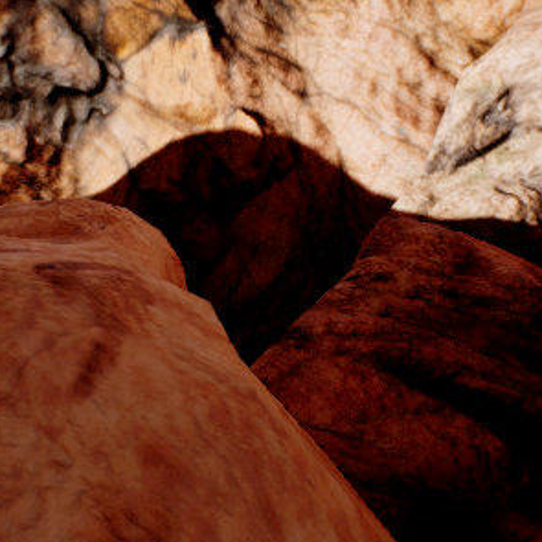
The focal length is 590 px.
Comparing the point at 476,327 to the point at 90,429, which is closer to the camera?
the point at 90,429

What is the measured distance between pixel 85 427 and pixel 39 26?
16.2 meters

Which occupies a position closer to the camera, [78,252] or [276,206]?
[78,252]

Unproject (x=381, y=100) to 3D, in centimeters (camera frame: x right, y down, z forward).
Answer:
(284, -445, 1479)

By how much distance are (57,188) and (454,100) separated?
10763 mm

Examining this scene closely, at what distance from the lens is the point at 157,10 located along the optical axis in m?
14.8

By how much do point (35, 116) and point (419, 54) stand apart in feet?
36.1

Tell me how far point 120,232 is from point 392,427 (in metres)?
4.71

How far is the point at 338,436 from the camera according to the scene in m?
8.89

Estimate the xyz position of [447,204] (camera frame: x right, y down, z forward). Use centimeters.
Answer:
(396, -154, 1312)

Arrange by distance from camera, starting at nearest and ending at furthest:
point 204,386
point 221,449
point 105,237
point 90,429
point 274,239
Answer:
point 90,429 → point 221,449 → point 204,386 → point 105,237 → point 274,239

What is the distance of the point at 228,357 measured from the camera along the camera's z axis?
132 inches

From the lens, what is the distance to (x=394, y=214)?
1277cm

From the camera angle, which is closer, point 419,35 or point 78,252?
point 78,252

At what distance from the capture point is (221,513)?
73.8 inches

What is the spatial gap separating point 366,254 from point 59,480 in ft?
33.6

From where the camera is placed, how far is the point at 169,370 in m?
2.42

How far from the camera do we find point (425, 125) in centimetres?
1483

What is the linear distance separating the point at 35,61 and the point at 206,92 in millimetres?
5181

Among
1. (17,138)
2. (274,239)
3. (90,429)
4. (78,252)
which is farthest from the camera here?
(17,138)

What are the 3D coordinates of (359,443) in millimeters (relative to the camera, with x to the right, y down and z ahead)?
(1269, 2436, 8738)

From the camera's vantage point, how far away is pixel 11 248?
3.35 metres

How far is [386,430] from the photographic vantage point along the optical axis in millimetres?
8664
